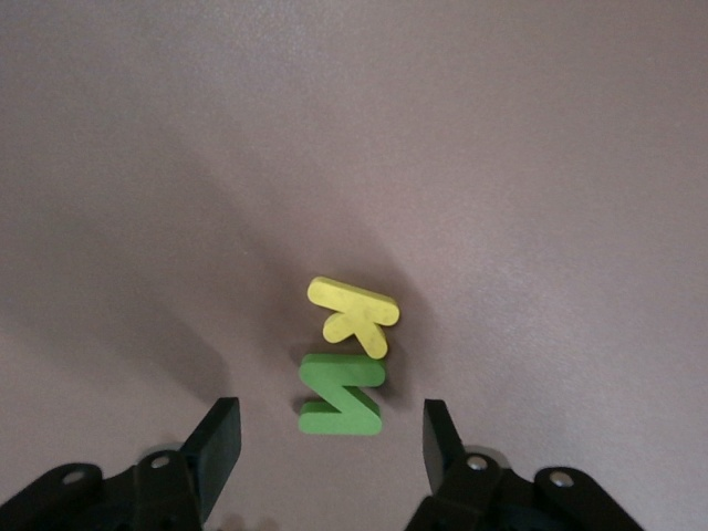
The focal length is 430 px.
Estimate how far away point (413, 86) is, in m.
0.144
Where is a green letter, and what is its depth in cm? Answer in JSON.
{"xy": [347, 412], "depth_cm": 16.1}
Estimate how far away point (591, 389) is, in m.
0.171
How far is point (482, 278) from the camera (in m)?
0.160
